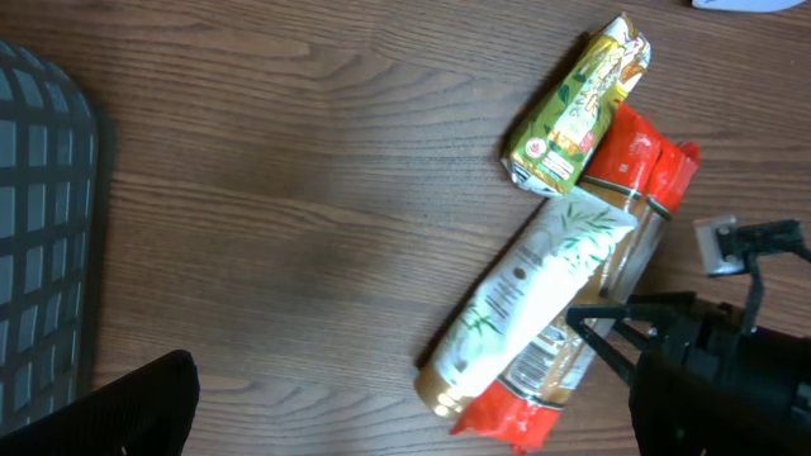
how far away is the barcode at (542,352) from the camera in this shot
0.326 metres, roughly.
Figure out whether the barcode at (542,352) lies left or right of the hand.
Right, I think.
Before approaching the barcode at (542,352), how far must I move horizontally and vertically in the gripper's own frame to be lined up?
Go 0.108 metres right and 0.160 metres down.
